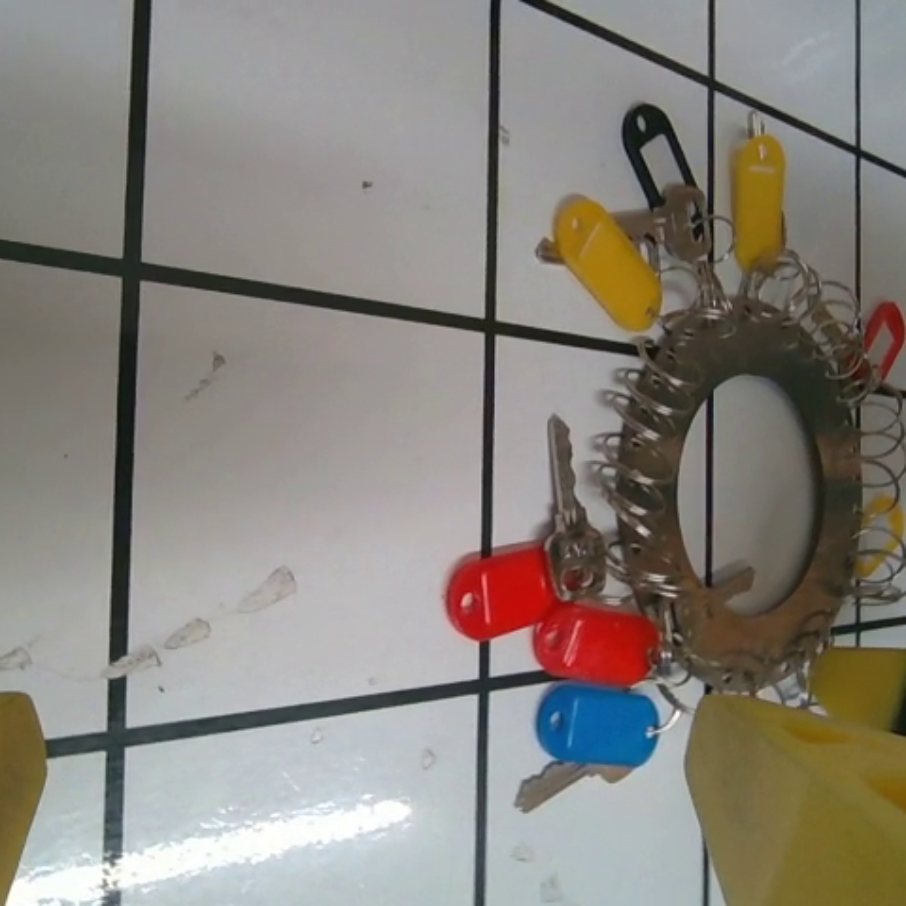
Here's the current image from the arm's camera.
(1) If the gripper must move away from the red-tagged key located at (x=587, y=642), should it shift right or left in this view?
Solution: Left.
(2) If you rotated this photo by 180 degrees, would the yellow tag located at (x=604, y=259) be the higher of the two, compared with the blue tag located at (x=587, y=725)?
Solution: No.
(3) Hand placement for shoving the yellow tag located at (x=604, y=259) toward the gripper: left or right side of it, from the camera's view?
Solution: Right.
